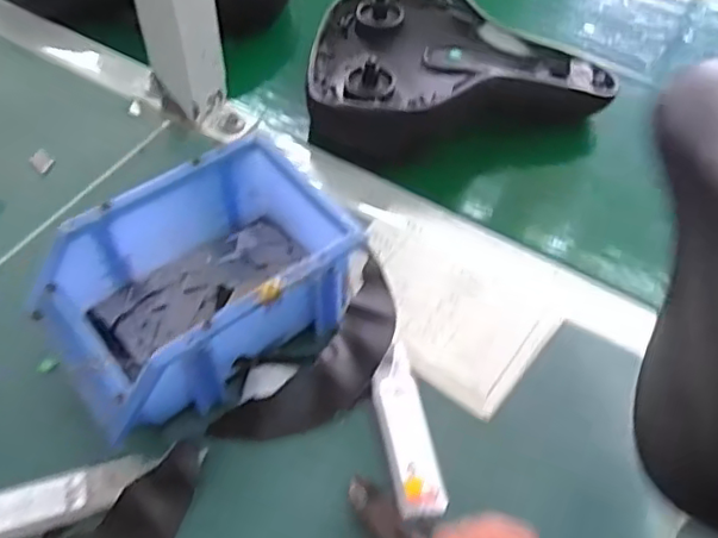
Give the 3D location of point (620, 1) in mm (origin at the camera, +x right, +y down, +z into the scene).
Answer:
(270, -276, 720)

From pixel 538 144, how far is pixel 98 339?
1.292ft

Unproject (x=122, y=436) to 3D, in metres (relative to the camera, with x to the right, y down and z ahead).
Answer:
(-0.129, 0.091, 0.382)

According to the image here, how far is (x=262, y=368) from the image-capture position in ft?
1.419

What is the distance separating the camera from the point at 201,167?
1.474 feet

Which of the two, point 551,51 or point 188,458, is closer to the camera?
point 188,458

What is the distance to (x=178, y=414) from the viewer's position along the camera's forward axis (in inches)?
16.60

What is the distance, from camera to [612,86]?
0.591 metres

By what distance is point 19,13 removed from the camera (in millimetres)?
711

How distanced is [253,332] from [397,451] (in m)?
0.108

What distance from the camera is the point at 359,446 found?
409mm

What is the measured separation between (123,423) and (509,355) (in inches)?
9.45

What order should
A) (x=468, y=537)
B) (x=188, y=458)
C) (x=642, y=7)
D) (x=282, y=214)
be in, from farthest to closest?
1. (x=642, y=7)
2. (x=282, y=214)
3. (x=188, y=458)
4. (x=468, y=537)

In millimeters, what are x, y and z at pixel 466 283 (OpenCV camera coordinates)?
(75, 10, 489)

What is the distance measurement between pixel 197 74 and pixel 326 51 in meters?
0.124

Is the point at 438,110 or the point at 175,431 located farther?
the point at 438,110

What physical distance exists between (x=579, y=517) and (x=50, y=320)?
1.098ft

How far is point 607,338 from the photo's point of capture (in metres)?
0.459

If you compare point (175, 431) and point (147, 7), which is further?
point (147, 7)

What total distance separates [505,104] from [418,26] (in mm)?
114

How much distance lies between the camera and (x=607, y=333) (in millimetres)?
462

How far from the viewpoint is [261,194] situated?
1.642 feet

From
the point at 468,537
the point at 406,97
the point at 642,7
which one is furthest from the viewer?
the point at 642,7
